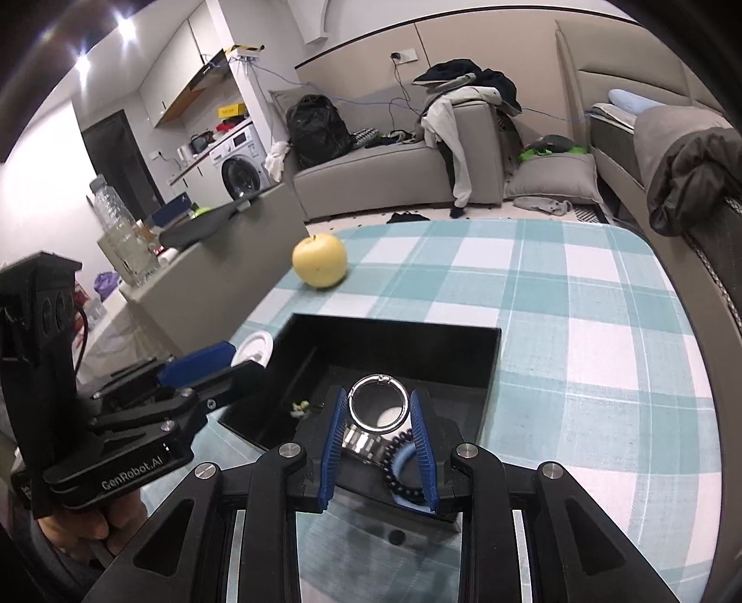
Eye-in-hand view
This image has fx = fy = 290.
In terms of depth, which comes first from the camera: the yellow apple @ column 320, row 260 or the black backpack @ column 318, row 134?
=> the yellow apple
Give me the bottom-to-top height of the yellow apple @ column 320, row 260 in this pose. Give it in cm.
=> about 7 cm
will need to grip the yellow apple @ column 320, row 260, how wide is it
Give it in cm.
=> about 7 cm
